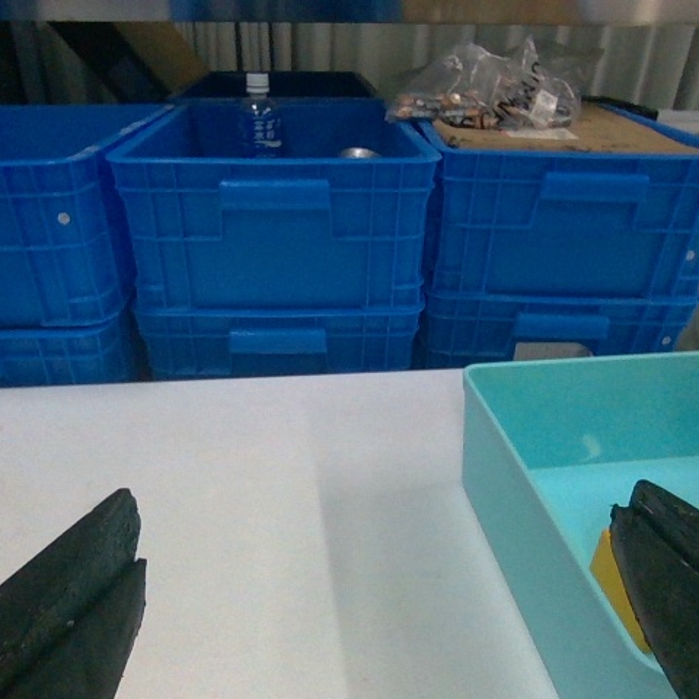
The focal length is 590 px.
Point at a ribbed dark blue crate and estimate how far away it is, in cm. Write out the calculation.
Pixel: (307, 229)
Edges: (128, 206), (426, 202)
Size in the image = sqrt((426 - 128)**2 + (206 - 202)**2) = 298 px
Physical size ~ 28.8 cm
Distance from the camera = focal length * physical size / size in the image = 590 * 28.8 / 298 = 57.0 cm
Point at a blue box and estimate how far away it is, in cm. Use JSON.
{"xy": [524, 222], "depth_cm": 62.3}
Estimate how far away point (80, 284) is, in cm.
55.9
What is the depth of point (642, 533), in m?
0.095
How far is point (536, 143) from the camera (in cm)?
71.1
